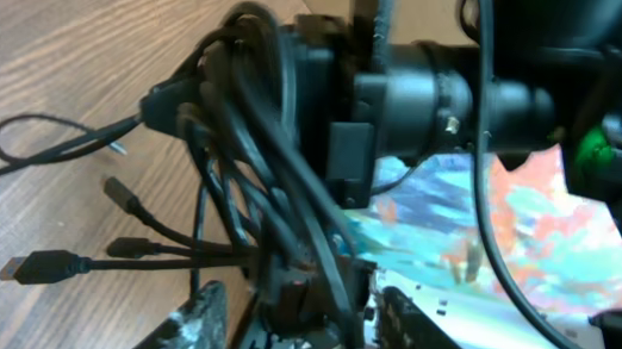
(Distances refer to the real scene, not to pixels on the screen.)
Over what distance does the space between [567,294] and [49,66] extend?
1363 mm

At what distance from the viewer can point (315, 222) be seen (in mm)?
131

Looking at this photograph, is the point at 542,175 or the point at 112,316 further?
the point at 542,175

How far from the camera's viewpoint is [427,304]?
0.366m

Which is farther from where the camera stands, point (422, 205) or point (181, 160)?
point (422, 205)

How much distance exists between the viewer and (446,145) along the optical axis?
7.42 inches

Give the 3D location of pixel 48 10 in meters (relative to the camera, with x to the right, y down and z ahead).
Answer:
(-0.277, -0.173, 0.397)

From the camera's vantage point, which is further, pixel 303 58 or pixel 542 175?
pixel 542 175

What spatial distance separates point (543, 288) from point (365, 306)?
105.2 centimetres

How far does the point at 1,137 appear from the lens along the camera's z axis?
0.339 meters

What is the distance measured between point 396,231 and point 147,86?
0.925 metres

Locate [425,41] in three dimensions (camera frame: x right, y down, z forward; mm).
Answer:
(57, -66, 190)

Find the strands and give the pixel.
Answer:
[259, 154]

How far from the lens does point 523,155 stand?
214 millimetres

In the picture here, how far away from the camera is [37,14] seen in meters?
0.388

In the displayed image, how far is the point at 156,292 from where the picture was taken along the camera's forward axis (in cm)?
40.6

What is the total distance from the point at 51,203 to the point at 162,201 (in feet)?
0.361

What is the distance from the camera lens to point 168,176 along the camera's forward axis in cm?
45.1
